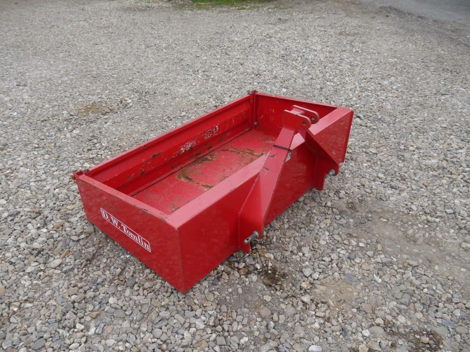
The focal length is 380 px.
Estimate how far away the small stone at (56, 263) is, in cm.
187.6
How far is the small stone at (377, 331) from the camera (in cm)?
156.2
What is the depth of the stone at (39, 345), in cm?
153.4
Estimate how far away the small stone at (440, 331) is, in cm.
159.2
